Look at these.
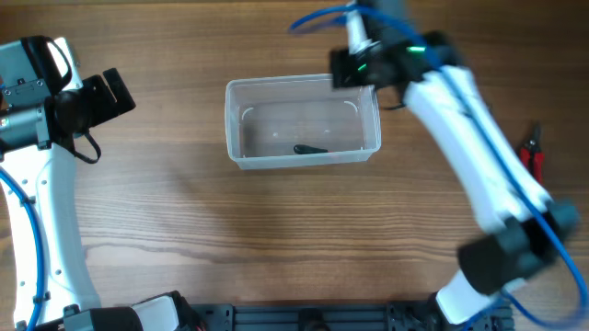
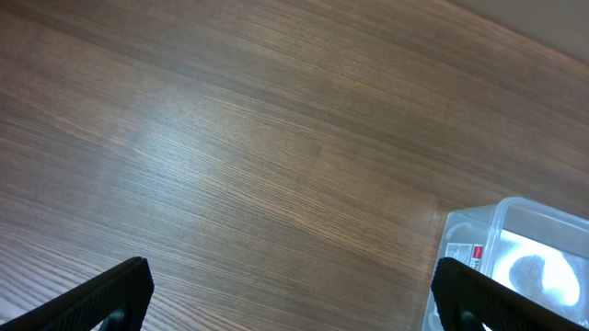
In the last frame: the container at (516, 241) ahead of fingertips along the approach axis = 22 cm
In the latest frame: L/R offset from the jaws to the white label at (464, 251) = right: 18 cm
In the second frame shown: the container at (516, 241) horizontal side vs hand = right
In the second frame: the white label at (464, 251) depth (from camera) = 31 cm
